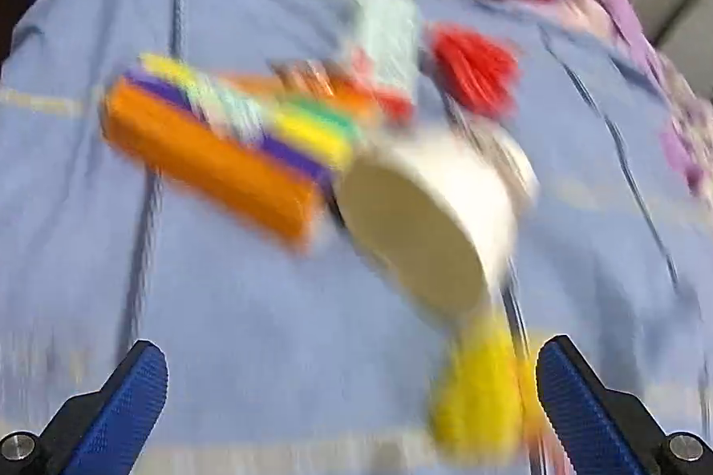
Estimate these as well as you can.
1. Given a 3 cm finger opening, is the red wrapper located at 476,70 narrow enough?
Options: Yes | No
No
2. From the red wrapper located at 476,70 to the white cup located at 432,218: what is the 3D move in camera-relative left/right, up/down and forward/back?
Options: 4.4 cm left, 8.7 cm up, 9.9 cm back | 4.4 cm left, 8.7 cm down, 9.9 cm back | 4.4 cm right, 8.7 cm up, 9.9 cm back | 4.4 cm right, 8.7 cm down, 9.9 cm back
4.4 cm left, 8.7 cm down, 9.9 cm back
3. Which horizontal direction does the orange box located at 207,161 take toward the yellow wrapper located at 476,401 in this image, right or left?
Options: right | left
right
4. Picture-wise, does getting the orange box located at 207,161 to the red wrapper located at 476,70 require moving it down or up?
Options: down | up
up
